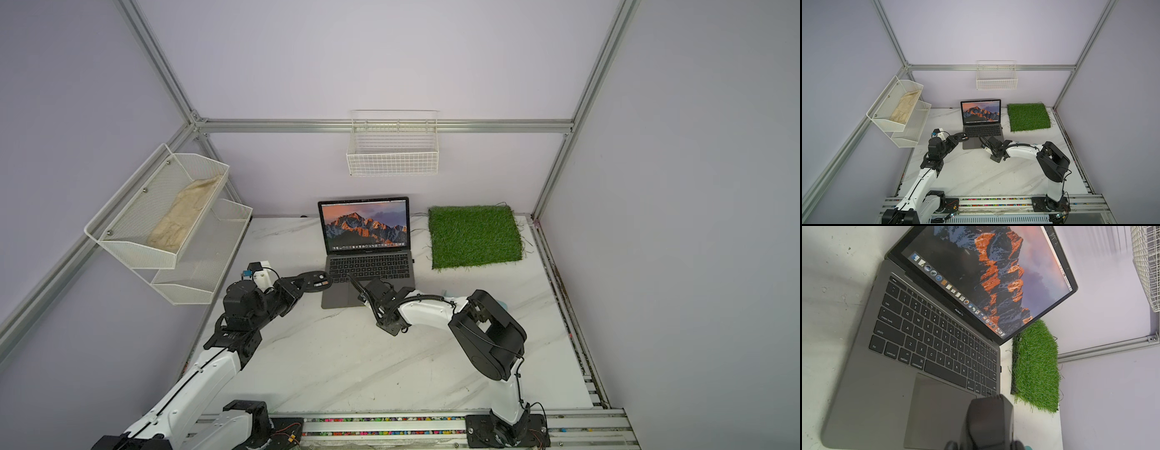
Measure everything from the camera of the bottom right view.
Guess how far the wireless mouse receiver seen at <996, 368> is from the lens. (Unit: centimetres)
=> 46.6
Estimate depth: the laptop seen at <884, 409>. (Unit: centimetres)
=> 24.5
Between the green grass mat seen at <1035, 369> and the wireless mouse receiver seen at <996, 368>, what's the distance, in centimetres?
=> 20.9
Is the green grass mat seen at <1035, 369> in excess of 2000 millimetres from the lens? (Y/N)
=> N
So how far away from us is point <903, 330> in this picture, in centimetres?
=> 28.7
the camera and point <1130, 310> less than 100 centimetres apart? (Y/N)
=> Y
